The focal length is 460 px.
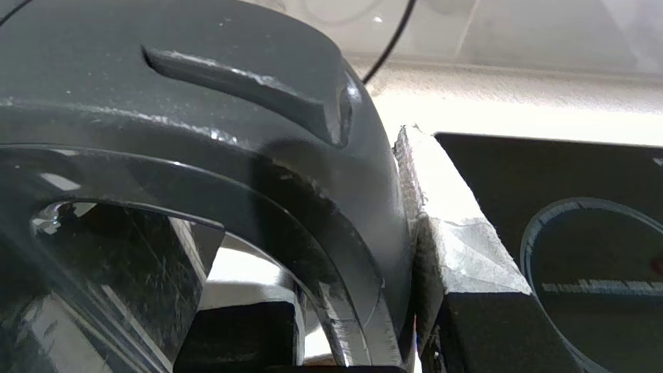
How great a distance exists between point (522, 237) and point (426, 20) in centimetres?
23.4

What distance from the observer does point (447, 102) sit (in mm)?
540

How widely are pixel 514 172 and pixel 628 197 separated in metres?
0.12

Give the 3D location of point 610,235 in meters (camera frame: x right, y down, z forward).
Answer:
(0.277, 0.048, 0.472)

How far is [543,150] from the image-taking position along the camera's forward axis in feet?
1.74

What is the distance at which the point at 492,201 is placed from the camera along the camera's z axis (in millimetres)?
478

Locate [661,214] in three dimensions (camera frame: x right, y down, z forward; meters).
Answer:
(0.344, 0.028, 0.496)

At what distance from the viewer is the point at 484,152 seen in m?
0.52

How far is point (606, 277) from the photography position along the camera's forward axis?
445 mm

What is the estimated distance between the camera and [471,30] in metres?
0.47

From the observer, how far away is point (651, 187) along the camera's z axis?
1.691ft

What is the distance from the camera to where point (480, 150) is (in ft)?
1.70

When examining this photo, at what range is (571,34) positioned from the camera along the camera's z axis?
48.1 cm

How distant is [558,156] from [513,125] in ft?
0.20

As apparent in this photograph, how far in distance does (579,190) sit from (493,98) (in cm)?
13.7

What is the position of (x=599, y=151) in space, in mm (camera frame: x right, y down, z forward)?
(304, -40, 536)

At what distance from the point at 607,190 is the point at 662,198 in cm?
6.0

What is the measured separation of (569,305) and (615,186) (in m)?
0.17
